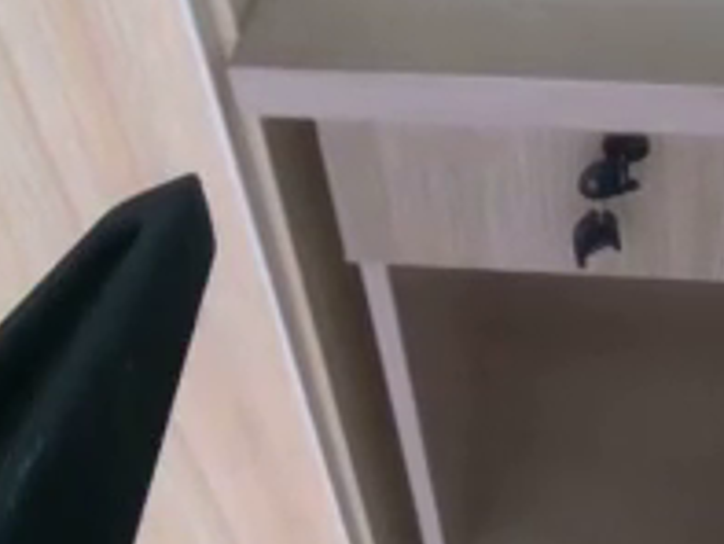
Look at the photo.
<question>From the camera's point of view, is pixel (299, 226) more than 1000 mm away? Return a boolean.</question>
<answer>false</answer>
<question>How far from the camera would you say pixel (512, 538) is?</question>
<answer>913 mm</answer>
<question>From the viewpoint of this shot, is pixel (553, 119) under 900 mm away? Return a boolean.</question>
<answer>true</answer>
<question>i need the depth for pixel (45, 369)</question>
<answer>107 mm</answer>
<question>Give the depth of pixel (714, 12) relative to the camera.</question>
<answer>492 mm</answer>
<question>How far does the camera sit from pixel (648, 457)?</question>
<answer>935 mm</answer>
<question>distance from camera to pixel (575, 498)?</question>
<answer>923 mm</answer>
